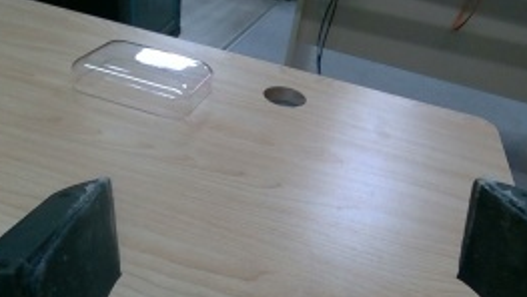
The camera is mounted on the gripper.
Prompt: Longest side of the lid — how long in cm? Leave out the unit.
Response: 13.7

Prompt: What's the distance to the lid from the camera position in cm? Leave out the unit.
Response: 43.4

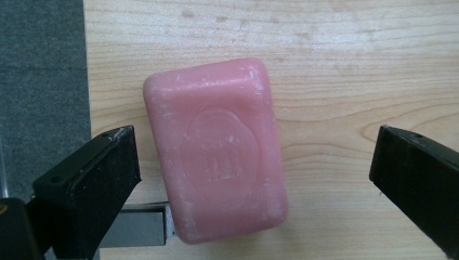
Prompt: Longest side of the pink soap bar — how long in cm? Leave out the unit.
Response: 7.3

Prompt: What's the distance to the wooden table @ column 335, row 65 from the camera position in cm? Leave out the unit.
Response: 12.6

